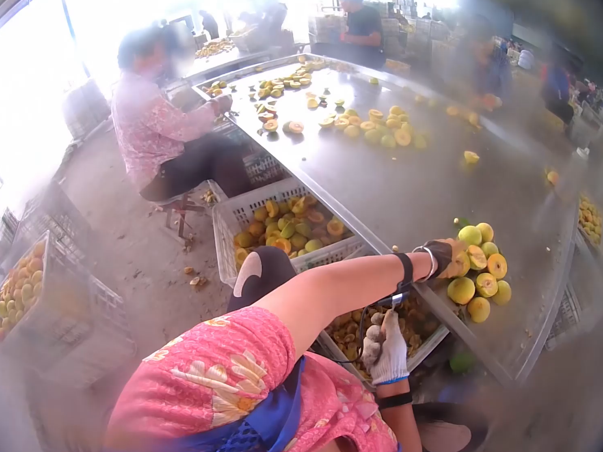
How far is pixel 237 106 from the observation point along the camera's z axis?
1.17 metres

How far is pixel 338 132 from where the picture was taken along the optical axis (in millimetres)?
910

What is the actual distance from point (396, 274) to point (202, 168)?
0.83 m

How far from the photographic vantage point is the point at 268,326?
0.22m

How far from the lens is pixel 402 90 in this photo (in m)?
1.28

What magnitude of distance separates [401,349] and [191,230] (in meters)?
1.08

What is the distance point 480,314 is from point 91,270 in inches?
65.87

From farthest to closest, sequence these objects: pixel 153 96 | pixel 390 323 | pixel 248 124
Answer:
pixel 248 124 > pixel 153 96 > pixel 390 323

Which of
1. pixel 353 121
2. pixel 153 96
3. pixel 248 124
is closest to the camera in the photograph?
pixel 153 96

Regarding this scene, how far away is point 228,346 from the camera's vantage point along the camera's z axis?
17.2 cm

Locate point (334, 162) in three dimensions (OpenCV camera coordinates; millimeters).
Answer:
(110, -211, 804)

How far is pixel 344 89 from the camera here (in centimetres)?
126.1

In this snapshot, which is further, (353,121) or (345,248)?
(353,121)

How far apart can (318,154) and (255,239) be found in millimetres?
414

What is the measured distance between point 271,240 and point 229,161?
16.43 inches

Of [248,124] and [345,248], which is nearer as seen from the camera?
[345,248]

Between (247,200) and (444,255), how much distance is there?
74.7 centimetres

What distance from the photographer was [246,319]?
8.49 inches

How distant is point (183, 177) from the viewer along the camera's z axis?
0.90m

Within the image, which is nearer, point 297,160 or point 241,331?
point 241,331

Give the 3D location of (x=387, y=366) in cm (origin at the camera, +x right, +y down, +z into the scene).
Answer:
(15.4, 24.8, 36.9)

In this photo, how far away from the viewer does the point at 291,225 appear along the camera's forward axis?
32.51 inches

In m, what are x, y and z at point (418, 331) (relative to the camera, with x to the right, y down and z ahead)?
(0.384, 0.342, 0.691)
